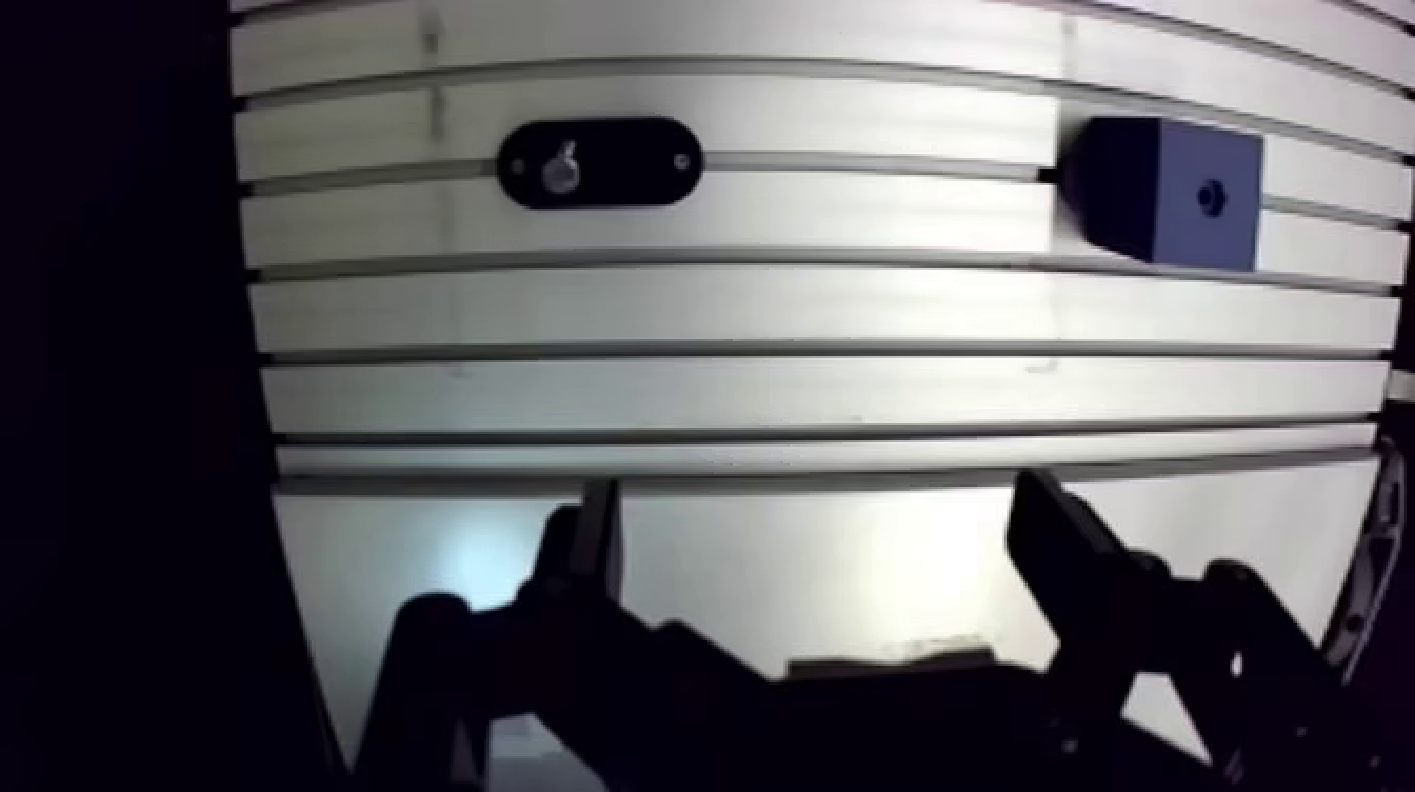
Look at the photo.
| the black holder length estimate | 10 centimeters |
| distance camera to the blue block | 34 centimeters |
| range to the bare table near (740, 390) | 44 centimeters |
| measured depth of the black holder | 39 centimeters |
